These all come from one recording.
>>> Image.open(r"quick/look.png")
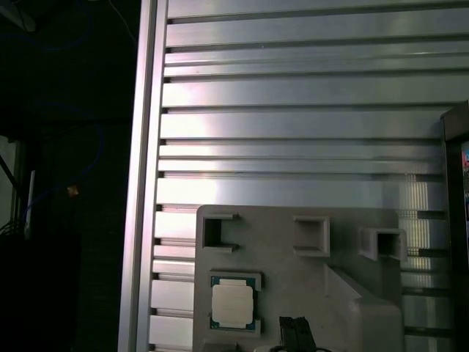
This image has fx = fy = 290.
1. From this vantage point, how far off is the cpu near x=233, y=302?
0.300m
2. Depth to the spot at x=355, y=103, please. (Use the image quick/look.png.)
0.322m
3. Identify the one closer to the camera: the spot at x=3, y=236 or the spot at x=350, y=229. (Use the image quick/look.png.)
the spot at x=350, y=229
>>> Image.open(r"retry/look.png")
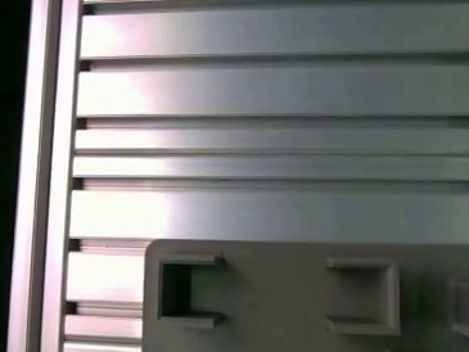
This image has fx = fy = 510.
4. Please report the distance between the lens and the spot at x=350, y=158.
0.311m
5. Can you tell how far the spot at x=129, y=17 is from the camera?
0.334m
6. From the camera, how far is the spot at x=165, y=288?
0.269m
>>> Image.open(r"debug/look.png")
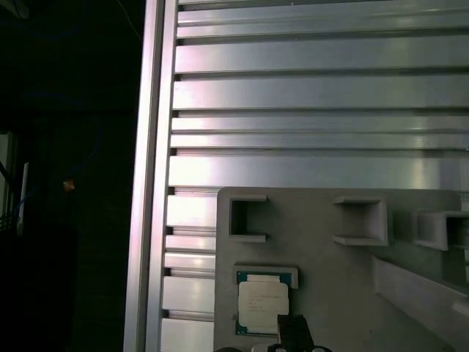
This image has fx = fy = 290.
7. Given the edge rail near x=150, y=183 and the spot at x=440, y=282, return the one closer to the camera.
the spot at x=440, y=282
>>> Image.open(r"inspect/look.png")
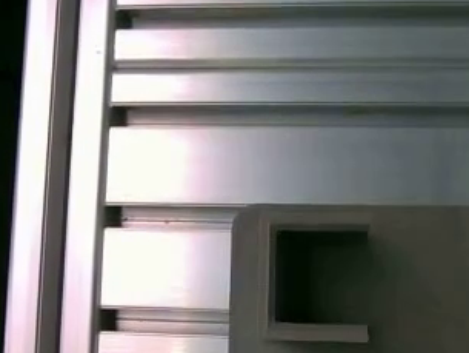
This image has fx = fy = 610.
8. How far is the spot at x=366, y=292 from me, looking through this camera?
0.210m
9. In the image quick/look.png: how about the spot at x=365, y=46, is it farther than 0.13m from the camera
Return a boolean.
true
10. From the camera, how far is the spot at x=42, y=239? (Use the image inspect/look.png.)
0.235m
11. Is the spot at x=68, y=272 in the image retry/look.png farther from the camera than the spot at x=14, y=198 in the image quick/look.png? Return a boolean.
false
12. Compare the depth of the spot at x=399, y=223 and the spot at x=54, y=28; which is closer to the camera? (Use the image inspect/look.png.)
the spot at x=399, y=223
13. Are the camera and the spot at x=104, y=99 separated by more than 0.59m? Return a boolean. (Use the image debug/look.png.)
true
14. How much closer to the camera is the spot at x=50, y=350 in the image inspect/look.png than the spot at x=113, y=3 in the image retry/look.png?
0.108m
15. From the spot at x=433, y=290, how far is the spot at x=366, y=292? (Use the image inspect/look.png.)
0.023m
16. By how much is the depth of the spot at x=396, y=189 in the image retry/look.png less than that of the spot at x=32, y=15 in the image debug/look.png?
0.979m
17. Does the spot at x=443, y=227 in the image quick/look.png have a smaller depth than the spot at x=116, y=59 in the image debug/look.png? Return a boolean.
true
